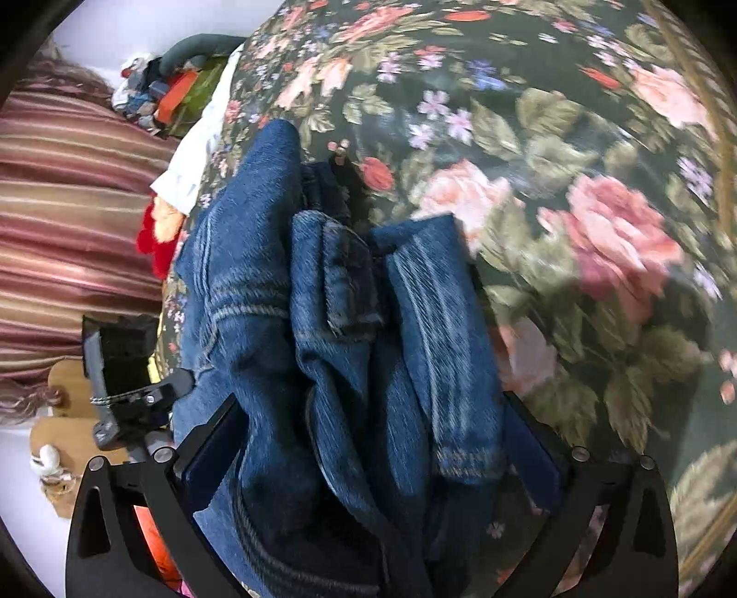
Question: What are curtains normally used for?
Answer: They are normally used to cover a window and block light or give privacy.

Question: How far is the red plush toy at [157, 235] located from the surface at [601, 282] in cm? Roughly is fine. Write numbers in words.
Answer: Seventy-five centimetres

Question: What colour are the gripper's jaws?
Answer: The gripper's jaws are black.

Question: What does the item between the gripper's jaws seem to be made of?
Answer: Blue denim fabric.

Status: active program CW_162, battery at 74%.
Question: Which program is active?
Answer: The active program is CW_162.

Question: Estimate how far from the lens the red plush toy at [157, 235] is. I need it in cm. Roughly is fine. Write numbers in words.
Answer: Fifty-one centimetres

